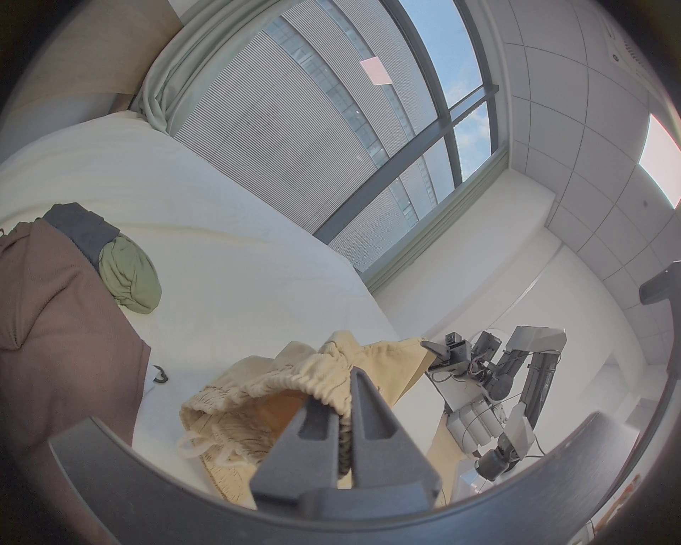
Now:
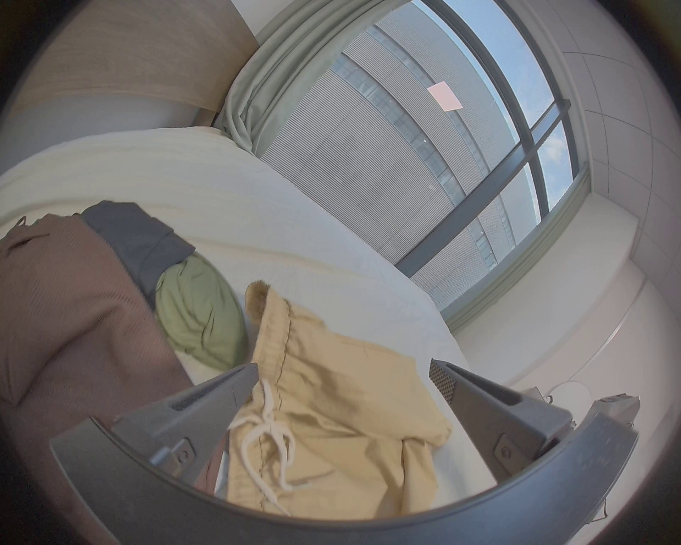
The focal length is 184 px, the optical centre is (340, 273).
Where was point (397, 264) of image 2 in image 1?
[318, 229]
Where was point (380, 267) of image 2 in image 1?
[293, 235]
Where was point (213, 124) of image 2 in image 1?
[130, 106]
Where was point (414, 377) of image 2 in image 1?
[314, 321]
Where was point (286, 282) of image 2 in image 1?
[192, 250]
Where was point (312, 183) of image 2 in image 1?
[226, 158]
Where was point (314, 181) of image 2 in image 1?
[227, 155]
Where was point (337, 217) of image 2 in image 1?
[252, 190]
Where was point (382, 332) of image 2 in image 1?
[283, 287]
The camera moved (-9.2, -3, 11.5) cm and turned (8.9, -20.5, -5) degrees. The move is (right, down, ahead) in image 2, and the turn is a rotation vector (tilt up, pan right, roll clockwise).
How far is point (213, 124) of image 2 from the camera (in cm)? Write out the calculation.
Match in image 1: (130, 106)
Lens distortion: too large to triangulate
Depth by eye ~ 62.2 cm
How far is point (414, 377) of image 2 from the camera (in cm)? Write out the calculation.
Match in image 1: (314, 321)
Lens distortion: too large to triangulate
Depth by eye ~ 41.5 cm
